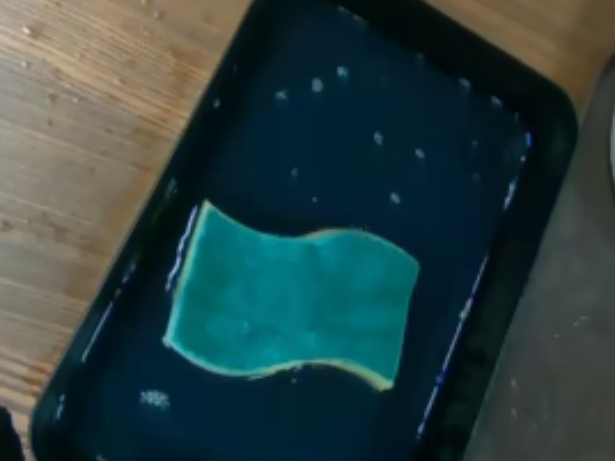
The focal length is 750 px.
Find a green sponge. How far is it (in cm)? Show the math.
Location: (290, 301)
Opposite edges: (180, 281), (405, 324)
Apparent size = √((405 − 180)² + (324 − 281)²) = 229 px
True size ≈ 11.6 cm
Distance = focal length × true size / apparent size = 750 × 11.6 / 229 = 38.0 cm
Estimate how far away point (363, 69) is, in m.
0.403
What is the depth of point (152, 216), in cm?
35.0
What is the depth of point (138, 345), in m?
0.343
